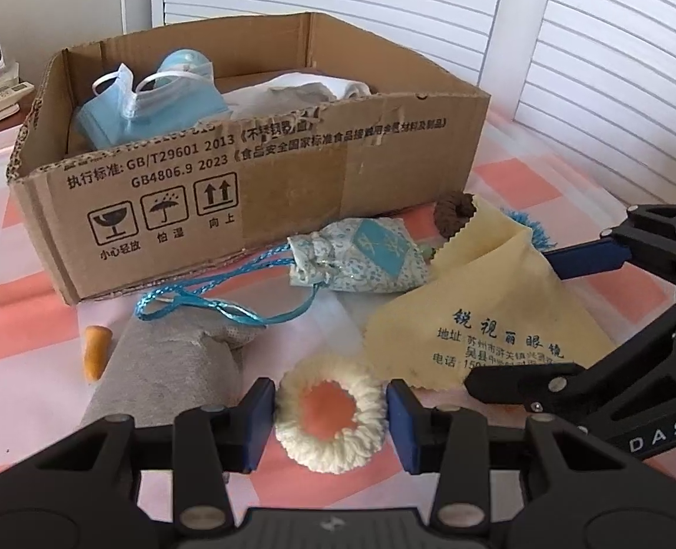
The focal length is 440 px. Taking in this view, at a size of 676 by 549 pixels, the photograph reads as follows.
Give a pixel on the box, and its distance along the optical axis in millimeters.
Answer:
(241, 194), 194 millimeters

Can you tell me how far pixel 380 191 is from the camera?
0.237 m

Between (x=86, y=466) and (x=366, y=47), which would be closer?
(x=86, y=466)

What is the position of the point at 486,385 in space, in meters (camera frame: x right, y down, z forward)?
(0.060, 0.044, 0.165)

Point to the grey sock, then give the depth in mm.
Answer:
(159,378), 150 mm

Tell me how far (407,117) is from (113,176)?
14.1 centimetres

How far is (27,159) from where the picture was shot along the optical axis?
153 mm

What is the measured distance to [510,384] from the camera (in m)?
0.157

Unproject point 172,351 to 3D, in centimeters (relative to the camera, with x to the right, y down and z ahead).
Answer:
(-6.3, 2.9, 15.7)

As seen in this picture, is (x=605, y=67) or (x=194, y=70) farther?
(x=605, y=67)

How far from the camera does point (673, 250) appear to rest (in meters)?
0.156

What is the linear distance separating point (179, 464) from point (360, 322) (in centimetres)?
13.7

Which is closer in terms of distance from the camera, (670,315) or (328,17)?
(670,315)

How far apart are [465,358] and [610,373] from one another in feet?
0.233

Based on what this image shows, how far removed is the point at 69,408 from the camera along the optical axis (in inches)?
6.03

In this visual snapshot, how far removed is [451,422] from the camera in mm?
92

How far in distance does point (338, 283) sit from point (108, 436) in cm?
13.3

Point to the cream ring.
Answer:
[331, 412]

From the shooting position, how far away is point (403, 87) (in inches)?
11.67

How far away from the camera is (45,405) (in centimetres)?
15.1
